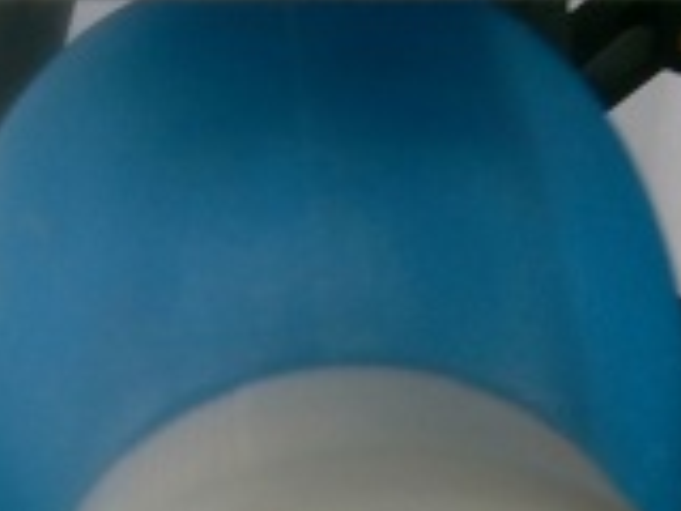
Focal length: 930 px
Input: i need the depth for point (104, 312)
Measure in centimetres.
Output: 8.5cm
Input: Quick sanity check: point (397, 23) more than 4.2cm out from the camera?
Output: yes
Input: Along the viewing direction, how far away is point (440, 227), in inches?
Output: 3.4in
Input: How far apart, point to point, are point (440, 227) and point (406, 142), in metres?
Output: 0.008m
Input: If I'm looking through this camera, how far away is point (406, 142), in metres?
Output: 0.088m
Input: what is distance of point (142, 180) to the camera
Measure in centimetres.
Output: 8.5cm
